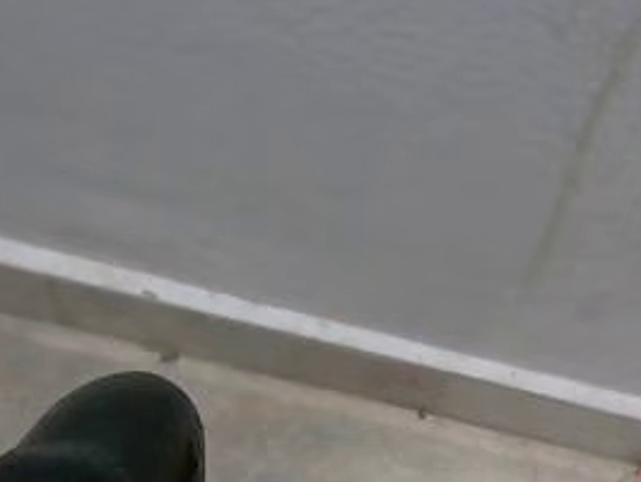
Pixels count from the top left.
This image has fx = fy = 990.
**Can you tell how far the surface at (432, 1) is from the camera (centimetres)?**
42.9 cm.

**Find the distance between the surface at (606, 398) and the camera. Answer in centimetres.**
68.8 cm.

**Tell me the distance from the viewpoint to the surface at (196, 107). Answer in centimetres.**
53.3 cm.

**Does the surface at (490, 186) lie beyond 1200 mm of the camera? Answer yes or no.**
No.

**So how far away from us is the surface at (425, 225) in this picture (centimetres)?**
56.5 cm.

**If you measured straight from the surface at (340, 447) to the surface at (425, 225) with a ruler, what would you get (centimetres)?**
25.2 cm.

